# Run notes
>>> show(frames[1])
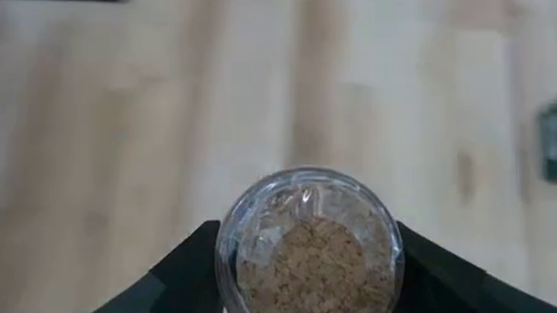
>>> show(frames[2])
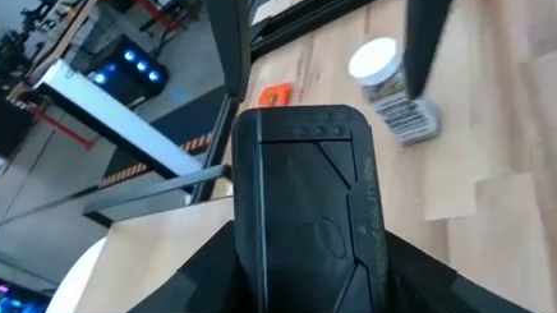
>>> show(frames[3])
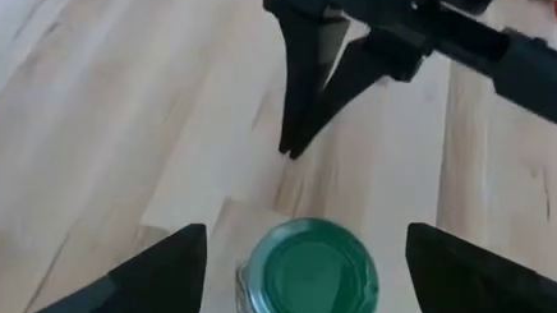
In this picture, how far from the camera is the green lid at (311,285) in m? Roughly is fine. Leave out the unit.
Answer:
0.14
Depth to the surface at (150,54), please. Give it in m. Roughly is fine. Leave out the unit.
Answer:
0.32
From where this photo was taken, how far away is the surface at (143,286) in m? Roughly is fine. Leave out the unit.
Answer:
0.07
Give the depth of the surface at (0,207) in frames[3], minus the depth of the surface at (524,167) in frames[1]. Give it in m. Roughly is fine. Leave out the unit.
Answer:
-0.07
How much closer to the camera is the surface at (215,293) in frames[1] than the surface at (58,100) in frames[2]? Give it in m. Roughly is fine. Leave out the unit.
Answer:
1.62
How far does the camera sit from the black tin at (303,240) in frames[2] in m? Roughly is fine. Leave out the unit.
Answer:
0.08
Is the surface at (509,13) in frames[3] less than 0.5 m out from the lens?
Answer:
Yes
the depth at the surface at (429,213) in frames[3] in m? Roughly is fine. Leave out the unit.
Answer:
0.27
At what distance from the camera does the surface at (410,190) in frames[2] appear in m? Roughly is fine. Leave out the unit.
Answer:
0.39
